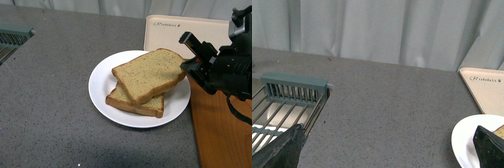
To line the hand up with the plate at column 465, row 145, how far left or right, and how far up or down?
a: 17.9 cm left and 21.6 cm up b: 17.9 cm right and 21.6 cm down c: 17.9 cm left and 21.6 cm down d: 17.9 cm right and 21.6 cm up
b: 17.9 cm right and 21.6 cm down
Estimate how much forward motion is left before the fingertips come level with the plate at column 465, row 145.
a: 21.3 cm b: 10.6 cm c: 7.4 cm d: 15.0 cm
a: 21.3 cm
